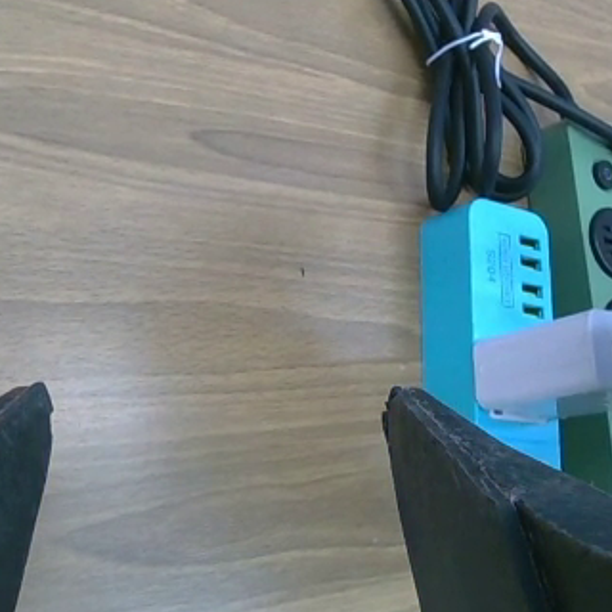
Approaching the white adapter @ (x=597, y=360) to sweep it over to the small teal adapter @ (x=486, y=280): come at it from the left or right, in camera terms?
right
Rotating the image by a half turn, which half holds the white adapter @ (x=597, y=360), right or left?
left
